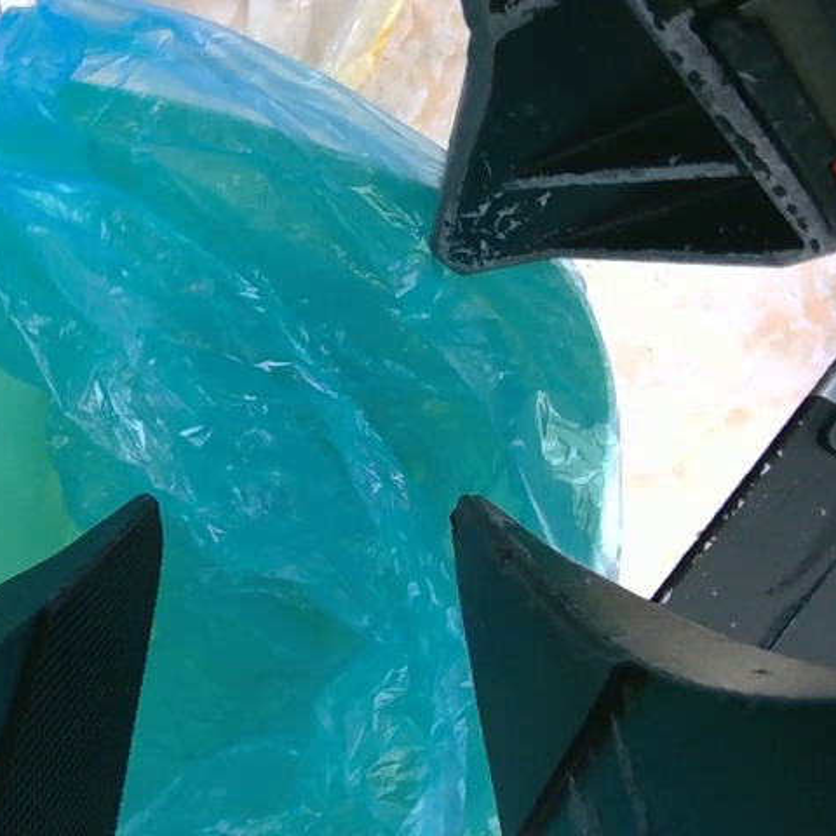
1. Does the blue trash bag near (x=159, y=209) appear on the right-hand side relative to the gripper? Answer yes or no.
no
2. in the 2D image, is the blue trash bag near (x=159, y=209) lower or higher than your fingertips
In the 2D image, the blue trash bag near (x=159, y=209) appears higher than the fingertips.
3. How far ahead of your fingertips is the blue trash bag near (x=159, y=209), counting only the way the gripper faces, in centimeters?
Estimated 6 cm.
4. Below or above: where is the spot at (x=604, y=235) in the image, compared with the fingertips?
The spot at (x=604, y=235) appears above the fingertips in the image.
